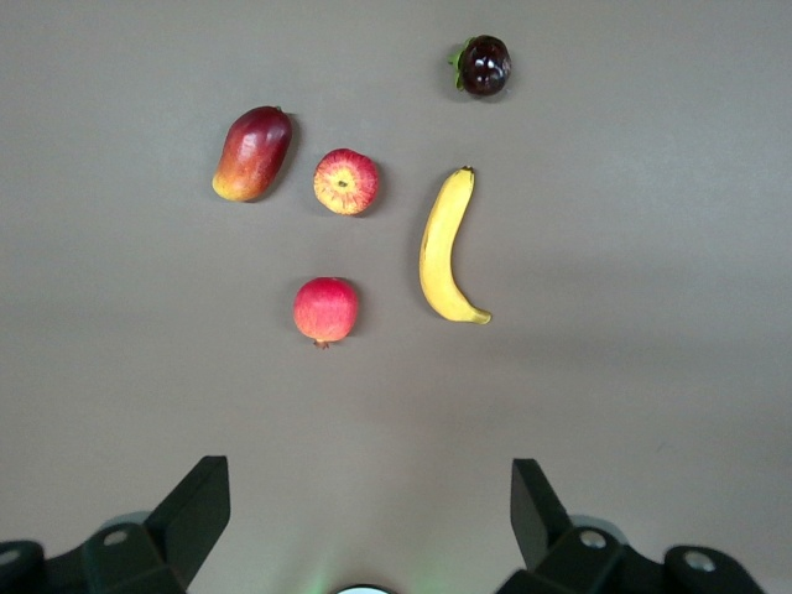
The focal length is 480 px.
How much distance separates the camera from the apple near column 344, row 178? 0.530 m
How much is the width of the elongated red-yellow fruit near column 260, row 136? 0.066 m
Tell me the width of the apple near column 344, row 178 in the real world. 0.070 m
How long would a straight line from the apple near column 344, row 178 to the banana near column 443, row 296 be? 0.179 m
Need to know how long the elongated red-yellow fruit near column 260, row 136 is before moving on. 0.114 m
